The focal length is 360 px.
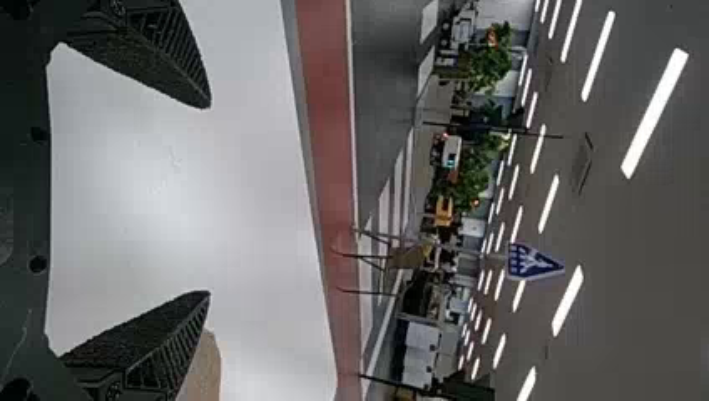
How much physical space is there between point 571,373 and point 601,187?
2.22 meters

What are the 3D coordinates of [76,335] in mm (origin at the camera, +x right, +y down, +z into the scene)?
(-183, 89, 234)

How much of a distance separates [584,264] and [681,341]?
184.0 cm

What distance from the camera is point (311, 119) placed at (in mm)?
2565

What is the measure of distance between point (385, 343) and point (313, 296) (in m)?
6.33

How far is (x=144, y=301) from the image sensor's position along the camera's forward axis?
285 mm

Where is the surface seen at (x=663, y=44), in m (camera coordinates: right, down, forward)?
(2.972, -1.496, 3.459)

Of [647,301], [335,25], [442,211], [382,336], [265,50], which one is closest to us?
[265,50]

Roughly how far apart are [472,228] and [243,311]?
920.4 cm

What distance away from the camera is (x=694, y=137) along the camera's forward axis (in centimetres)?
278.4

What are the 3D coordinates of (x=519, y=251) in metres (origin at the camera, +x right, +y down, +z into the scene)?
(1.513, 0.484, 3.322)

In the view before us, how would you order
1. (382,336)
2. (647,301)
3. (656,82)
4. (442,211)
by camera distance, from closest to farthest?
(647,301), (656,82), (382,336), (442,211)

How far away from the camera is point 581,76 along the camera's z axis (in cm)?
560.1

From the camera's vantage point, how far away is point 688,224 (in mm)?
2703

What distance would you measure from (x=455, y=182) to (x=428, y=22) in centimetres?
395.6

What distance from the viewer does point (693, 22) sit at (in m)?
3.08

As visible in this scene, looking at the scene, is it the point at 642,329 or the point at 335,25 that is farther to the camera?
the point at 642,329

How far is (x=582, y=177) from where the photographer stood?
486.7 centimetres

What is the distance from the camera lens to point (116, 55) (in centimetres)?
13.8

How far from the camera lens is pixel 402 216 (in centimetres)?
612.5

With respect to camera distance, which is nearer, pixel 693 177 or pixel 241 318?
pixel 241 318

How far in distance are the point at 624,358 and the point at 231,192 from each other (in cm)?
411.1

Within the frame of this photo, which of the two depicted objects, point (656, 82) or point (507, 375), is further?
point (507, 375)
